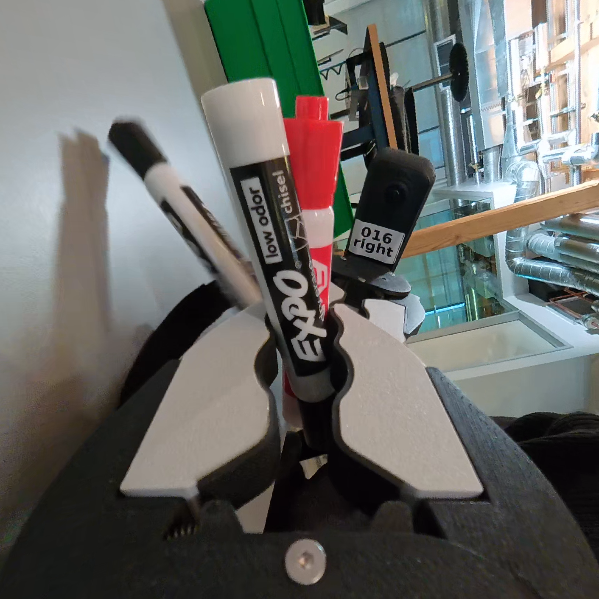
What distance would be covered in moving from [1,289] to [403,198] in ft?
0.724

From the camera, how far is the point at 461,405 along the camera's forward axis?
0.256ft

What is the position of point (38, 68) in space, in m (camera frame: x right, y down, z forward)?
(-0.098, -0.086, 0.141)

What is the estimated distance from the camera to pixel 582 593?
0.148 ft

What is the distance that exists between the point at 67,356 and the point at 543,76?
5.132 meters

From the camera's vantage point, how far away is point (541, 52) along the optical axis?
12.326 ft

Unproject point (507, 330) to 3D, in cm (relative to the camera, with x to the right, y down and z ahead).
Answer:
(235.2, 36.8, 374.5)

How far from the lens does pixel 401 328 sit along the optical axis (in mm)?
195

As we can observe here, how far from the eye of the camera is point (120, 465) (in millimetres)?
66

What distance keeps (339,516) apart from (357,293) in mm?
176

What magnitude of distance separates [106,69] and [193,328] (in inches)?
5.47

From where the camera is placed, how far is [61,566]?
0.166ft

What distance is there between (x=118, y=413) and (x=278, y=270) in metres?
0.054

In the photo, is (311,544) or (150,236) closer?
(311,544)

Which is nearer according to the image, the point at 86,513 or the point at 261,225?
the point at 86,513

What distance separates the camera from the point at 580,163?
8.942 ft

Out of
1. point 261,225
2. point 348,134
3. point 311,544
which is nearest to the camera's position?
point 311,544

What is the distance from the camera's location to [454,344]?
381.0 centimetres

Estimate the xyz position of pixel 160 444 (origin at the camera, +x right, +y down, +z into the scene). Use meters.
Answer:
(-0.029, 0.031, 0.070)

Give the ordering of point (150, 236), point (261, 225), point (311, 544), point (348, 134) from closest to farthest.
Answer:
1. point (311, 544)
2. point (261, 225)
3. point (150, 236)
4. point (348, 134)

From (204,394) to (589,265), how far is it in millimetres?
3677

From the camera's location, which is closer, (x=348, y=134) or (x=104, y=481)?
(x=104, y=481)

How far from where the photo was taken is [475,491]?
59 millimetres
